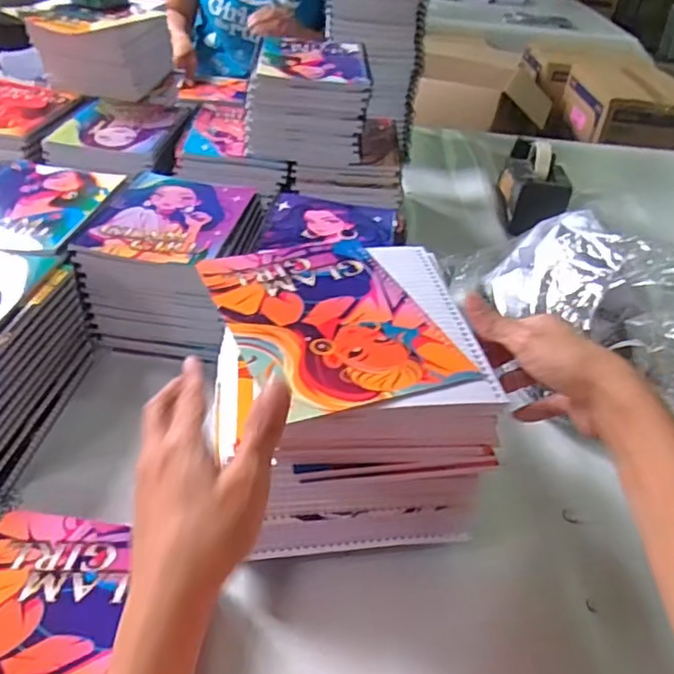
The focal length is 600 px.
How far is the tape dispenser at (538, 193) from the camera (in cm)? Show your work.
Edge pixels: (520, 137), (520, 235)
Actual span ~ 15.9 cm
Span in the image = 235 - 137 = 98 px
Depth = focal length * actual span / span in the image = 600 * 15.9 / 98 = 97.3 cm
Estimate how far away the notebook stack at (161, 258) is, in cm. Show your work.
Edge pixels: (68, 244), (253, 244)
Actual span ~ 21.8 cm
Span in the image = 253 - 68 = 185 px
Depth = focal length * actual span / span in the image = 600 * 21.8 / 185 = 70.7 cm
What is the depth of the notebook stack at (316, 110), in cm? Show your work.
Edge pixels: (308, 42), (308, 165)
Actual span ~ 17.9 cm
Span in the image = 165 - 42 = 123 px
Depth = focal length * actual span / span in the image = 600 * 17.9 / 123 = 87.3 cm
